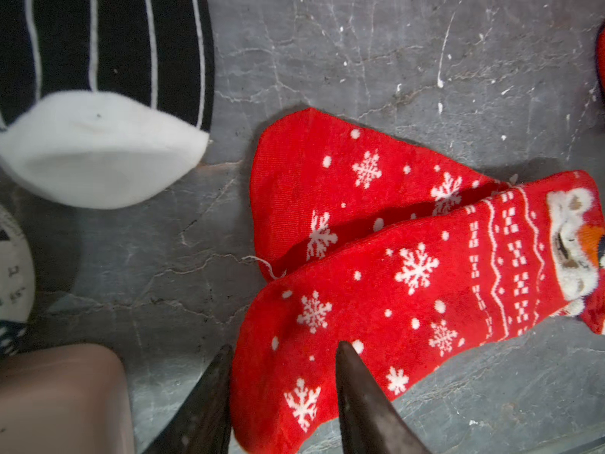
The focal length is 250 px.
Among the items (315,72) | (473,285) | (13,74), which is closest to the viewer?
(13,74)

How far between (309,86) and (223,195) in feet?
0.206

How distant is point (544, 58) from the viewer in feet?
0.572

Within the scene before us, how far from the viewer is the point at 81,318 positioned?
97 millimetres

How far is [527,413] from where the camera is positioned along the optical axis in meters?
0.216

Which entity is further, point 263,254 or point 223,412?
point 263,254

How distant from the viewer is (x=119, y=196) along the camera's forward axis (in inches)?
3.60

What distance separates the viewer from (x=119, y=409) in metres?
0.094

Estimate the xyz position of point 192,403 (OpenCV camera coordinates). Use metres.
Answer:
(-0.029, 0.043, 0.067)

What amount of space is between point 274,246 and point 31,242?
3.63 inches

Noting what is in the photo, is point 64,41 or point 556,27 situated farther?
point 556,27

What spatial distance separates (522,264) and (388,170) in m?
0.093

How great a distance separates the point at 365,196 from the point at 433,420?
5.99 inches

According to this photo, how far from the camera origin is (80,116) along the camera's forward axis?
74mm

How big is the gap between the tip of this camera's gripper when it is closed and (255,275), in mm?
38

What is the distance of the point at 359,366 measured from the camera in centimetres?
8.2

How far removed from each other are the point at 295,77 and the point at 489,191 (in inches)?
5.02

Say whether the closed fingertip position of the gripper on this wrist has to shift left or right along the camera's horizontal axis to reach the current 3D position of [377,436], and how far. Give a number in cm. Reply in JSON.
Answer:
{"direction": "right", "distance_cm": 2.3}

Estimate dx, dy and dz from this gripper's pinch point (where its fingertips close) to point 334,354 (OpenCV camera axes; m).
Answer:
(0.019, 0.001, 0.007)

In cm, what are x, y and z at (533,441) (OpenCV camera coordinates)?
(18.4, 16.1, 22.4)

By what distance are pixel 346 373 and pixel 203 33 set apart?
12.4 centimetres

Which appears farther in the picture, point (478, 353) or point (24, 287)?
point (478, 353)

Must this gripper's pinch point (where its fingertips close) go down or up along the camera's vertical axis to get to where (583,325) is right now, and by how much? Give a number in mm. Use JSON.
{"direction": "down", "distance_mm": 29}

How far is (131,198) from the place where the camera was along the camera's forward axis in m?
0.094

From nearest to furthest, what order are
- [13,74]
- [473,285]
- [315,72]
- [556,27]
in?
1. [13,74]
2. [315,72]
3. [473,285]
4. [556,27]

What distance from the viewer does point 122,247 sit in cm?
9.9

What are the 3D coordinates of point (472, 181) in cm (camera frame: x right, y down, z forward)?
(9.5, -2.5, 15.0)
